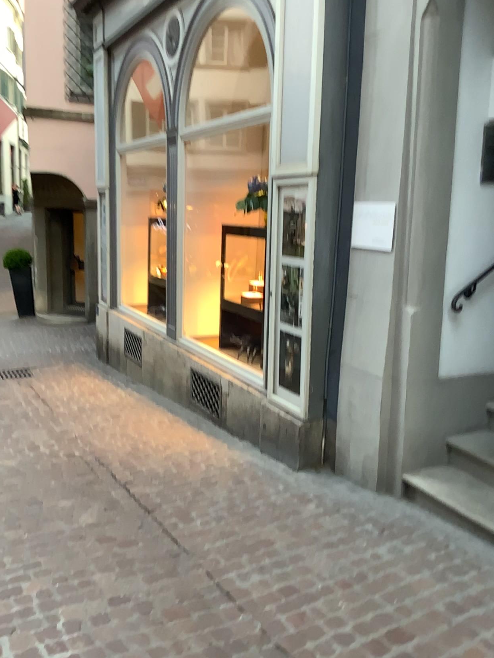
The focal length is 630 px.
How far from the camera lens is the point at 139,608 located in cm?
267

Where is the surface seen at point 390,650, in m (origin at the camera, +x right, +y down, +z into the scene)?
(0.52, 1.17, 2.34)

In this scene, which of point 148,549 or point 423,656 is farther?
point 148,549

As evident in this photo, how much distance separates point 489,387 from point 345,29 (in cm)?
234

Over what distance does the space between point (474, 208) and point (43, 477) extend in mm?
3172

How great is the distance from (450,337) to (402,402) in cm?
50

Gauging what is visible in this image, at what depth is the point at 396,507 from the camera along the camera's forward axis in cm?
355

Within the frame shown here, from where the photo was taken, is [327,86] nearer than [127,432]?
Yes

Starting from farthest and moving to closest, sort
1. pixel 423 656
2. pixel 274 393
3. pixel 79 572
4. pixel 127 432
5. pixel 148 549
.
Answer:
pixel 127 432 → pixel 274 393 → pixel 148 549 → pixel 79 572 → pixel 423 656

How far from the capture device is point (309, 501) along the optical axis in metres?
3.70

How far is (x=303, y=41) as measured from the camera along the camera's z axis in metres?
4.01

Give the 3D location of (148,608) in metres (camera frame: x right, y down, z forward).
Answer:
(-0.41, 1.17, 2.67)

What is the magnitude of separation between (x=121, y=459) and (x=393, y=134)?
2793 mm

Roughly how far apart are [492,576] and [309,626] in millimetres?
917

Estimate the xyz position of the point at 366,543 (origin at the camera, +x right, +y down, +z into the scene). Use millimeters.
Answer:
(590, 1058, 3173)

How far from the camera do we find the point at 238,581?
114 inches

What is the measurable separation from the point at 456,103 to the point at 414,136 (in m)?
0.37

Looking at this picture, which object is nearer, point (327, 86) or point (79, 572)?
point (79, 572)

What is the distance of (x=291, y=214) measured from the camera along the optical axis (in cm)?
426

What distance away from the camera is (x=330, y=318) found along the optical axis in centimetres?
418

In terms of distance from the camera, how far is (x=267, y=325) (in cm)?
454

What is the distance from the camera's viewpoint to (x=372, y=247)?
369 cm

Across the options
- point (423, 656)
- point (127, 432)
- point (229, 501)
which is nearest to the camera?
point (423, 656)
